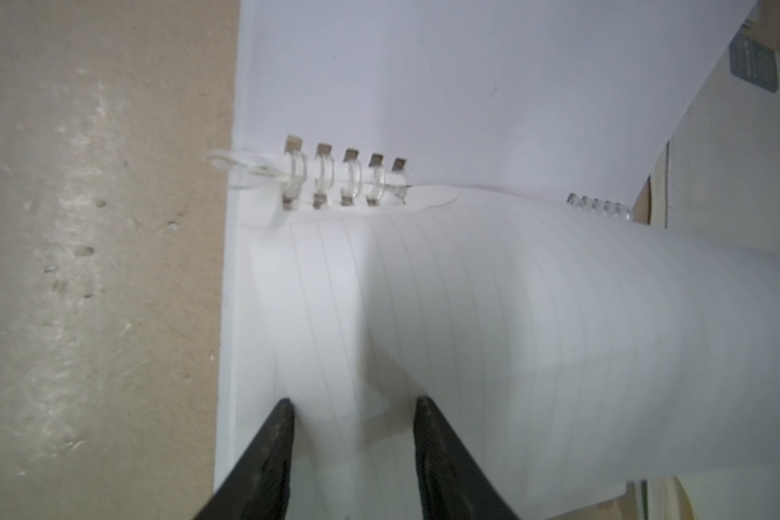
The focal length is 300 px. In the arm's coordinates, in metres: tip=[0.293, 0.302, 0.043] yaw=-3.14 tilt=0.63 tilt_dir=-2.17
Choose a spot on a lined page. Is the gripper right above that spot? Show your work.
Lined page: at (585, 335)
Spot straight below the gripper: (356, 423)
Gap right in the image ≈ 0.073 m
Gap up in the image ≈ 0.026 m
Image right, in the arm's axes = (cos(yaw), sin(yaw)) = (cos(-3.14), sin(-3.14)) = (-1.000, -0.002)
Image up, in the arm's axes = (-sin(yaw), cos(yaw)) = (0.002, -1.000)
Move = gap right × image right + gap up × image up = 0.073 × (-1.000, -0.002) + 0.026 × (0.002, -1.000) = (-0.073, -0.026) m
New position = tip + move = (0.293, 0.302) + (-0.073, -0.026) = (0.220, 0.276) m
Distance to move = √((-0.073)² + (-0.026)²) = 0.077 m
Lined up (within 0.02 m)? 0.077 ≥ 0.02, so no
